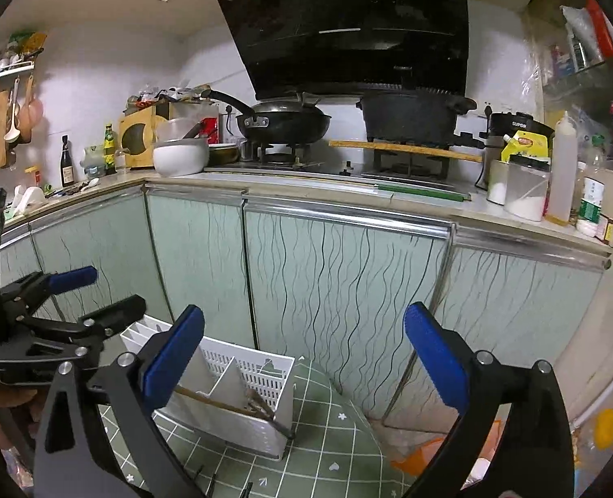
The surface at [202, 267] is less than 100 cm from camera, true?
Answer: Yes
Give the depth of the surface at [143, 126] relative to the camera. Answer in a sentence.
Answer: The distance between the lens and the surface at [143, 126] is 84.5 cm.
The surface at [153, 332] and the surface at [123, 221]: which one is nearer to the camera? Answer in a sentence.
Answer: Between the surface at [153, 332] and the surface at [123, 221], the one closer to the camera is the surface at [153, 332].
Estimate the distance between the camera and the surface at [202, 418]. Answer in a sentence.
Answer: The surface at [202, 418] appears at a camera distance of 25.0 cm.
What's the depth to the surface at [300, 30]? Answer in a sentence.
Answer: The surface at [300, 30] is at a depth of 64.8 cm.
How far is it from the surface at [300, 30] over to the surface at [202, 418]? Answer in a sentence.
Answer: The 3D distance between the surface at [300, 30] and the surface at [202, 418] comes to 109.2 cm.
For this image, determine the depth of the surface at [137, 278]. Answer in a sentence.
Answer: The distance between the lens and the surface at [137, 278] is 76.3 cm.
